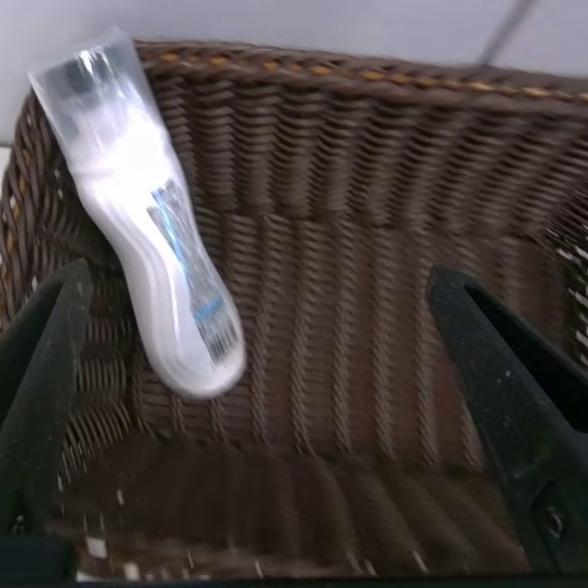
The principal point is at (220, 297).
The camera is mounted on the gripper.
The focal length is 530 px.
How many millimetres is the white bottle from the camera along each axis? The axes are x right, y down, z forward; give signed x, y, z.
-47, -75, 186
